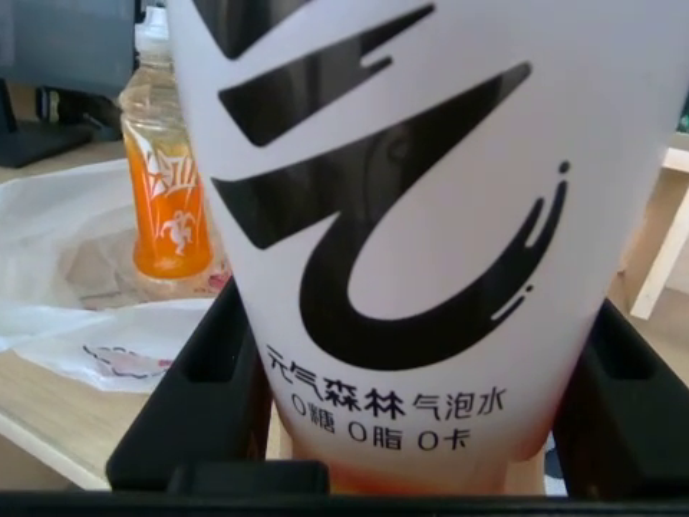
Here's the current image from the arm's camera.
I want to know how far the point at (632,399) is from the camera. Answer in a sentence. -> In this image, the depth of the point at (632,399) is roughly 7.3 cm.
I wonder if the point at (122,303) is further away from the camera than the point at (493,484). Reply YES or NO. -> YES
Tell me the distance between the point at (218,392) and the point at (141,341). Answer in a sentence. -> Measured point to point, the point at (218,392) and the point at (141,341) are 26.9 cm apart.
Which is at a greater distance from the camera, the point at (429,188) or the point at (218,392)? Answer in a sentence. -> Of the point at (429,188) and the point at (218,392), the more remote from the camera is the point at (218,392).
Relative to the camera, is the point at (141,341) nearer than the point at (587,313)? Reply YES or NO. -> NO
